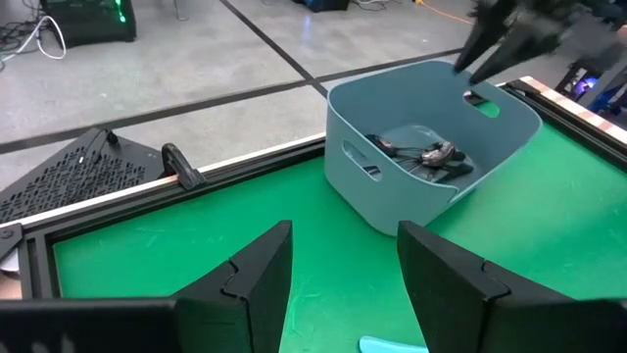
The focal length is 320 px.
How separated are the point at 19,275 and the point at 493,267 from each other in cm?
36.5

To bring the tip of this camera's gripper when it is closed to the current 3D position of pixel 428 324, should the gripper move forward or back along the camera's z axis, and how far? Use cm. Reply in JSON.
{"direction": "back", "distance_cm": 2.5}

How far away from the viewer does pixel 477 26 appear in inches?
13.39

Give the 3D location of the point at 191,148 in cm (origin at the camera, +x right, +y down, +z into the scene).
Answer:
(-61.9, -15.3, 156.6)

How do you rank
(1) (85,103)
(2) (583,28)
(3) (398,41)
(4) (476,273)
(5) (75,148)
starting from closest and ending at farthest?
(4) (476,273) < (2) (583,28) < (5) (75,148) < (1) (85,103) < (3) (398,41)

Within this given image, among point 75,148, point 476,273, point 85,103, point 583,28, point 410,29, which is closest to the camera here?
point 476,273

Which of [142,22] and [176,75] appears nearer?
[176,75]

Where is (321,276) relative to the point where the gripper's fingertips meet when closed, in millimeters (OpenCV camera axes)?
(-5, 82, 224)

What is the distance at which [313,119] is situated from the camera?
189.4cm

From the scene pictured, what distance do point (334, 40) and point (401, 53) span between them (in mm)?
597

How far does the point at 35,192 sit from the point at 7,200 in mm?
43

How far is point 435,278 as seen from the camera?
0.079 meters

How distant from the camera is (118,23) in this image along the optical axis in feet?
6.844

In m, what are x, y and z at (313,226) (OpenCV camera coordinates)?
(-0.004, 0.055, 0.376)

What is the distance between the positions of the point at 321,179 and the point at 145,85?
184.0 cm

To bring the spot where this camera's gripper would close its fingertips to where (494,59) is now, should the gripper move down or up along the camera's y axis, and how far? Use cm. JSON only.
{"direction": "up", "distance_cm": 14.5}

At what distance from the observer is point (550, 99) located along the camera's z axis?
27.94 inches

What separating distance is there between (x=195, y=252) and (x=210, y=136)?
141.8 cm

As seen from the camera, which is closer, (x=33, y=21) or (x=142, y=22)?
(x=33, y=21)

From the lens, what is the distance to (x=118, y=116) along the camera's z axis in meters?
1.650

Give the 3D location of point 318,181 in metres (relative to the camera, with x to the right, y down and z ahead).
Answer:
(0.003, 0.003, 0.425)

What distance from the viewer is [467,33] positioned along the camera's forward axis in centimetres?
334.5

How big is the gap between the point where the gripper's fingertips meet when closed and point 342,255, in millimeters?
255

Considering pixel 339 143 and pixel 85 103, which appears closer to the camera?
pixel 339 143

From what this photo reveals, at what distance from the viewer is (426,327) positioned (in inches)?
3.34

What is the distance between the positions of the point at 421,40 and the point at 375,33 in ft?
1.535

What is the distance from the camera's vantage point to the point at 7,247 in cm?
28.3
